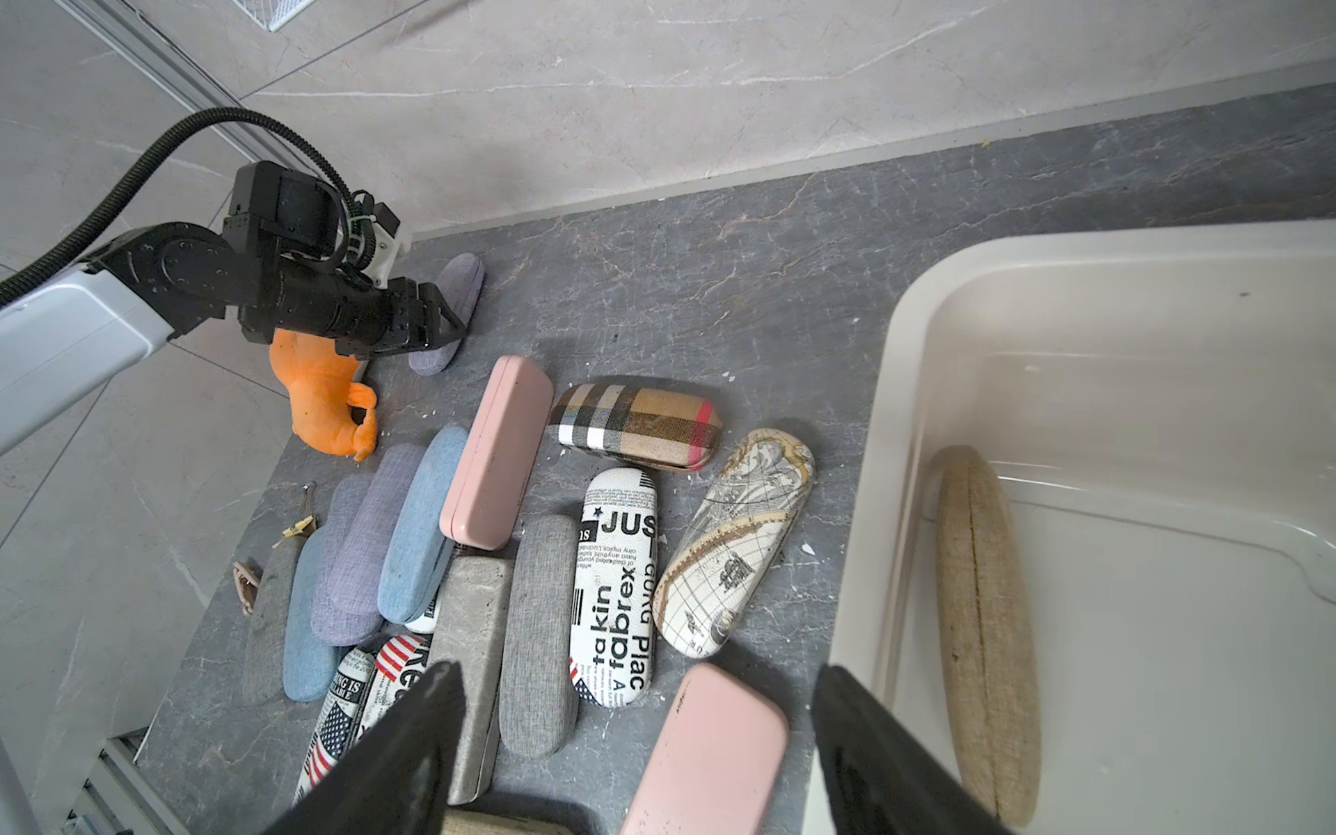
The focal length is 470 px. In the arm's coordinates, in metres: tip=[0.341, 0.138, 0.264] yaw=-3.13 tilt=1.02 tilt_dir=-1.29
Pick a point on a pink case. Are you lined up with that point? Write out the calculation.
Pink case: pixel (480, 511)
Going straight down, the gripper lands at: (799, 690)
Error right in the image ~ -0.235 m
Error up in the image ~ 0.121 m
Image right, in the arm's axes = (cos(yaw), sin(yaw)) = (cos(-3.13), sin(-3.13)) = (-1.000, -0.012)
Image up, in the arm's axes = (-sin(yaw), cos(yaw)) = (0.012, -1.000)
Move = error right * image right + error up * image up = -0.235 * (-1.000, -0.012) + 0.121 * (0.012, -1.000) = (0.236, -0.118) m
Goal = tip + move = (0.341, 0.138) + (0.236, -0.118) = (0.577, 0.020) m
Length of the move = sqrt(0.236**2 + (-0.118)**2) = 0.264 m
Lined up (within 0.02 m)? 0.264 >= 0.02, so no
